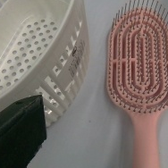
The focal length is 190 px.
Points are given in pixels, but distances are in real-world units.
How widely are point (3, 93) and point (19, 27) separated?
6.08 inches

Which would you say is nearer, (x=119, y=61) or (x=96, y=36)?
(x=119, y=61)

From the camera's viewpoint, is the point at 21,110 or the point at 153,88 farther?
the point at 153,88

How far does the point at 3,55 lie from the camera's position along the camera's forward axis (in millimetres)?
229

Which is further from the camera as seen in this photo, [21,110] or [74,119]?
[74,119]

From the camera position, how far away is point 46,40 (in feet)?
0.756

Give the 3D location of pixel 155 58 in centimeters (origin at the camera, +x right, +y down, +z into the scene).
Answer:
(7.6, -2.7, 19.7)

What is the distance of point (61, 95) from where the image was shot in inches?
6.76

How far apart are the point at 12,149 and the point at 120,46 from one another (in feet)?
0.541

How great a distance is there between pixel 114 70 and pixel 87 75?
30mm

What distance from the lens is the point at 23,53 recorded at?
23.0 cm

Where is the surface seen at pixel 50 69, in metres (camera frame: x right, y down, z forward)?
(-0.019, -0.009, 0.124)

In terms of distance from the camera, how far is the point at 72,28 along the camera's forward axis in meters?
0.131

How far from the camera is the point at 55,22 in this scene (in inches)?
9.26

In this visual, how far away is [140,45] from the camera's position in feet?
0.668

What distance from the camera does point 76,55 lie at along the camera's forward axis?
0.503ft

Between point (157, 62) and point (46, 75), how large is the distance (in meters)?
0.124
